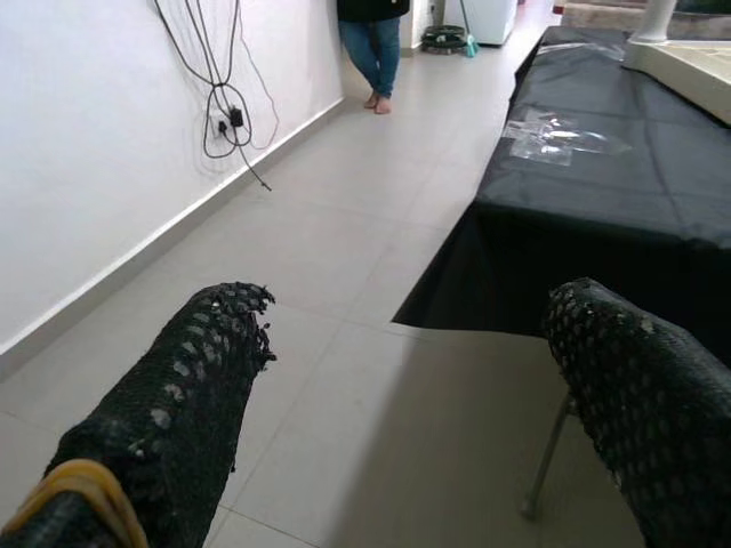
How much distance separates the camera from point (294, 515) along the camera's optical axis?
3.022 feet

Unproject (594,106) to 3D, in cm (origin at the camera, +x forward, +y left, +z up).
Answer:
(58.0, -28.2, 20.6)

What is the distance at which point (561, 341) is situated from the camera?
94mm

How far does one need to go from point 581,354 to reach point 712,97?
0.663 metres

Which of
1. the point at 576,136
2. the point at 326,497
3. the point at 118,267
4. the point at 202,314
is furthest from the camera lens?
the point at 118,267

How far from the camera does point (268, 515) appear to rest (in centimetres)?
92.2

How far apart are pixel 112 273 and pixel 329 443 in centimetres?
89.0

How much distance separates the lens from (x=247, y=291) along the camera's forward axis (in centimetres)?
10.0

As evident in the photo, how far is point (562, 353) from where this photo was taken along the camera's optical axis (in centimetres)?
9.4

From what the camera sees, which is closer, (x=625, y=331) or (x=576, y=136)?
(x=625, y=331)

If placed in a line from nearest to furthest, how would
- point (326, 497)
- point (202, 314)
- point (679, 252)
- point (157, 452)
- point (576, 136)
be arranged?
point (157, 452), point (202, 314), point (679, 252), point (576, 136), point (326, 497)

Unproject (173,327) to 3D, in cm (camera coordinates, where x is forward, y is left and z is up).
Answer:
(8.0, 3.4, -1.0)

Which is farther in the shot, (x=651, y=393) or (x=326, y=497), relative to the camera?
(x=326, y=497)

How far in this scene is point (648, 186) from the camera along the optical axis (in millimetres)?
408

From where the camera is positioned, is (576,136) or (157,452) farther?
(576,136)

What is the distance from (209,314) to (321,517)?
96.1 cm

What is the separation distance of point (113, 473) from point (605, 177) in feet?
1.484

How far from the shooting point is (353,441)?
3.443 ft

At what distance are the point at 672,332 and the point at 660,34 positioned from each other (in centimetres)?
83.8

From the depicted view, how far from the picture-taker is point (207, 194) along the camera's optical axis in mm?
1769

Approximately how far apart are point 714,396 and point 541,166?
0.414 metres

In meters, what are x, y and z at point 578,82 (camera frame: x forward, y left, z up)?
(0.665, -0.300, 0.270)

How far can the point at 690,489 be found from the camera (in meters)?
0.064
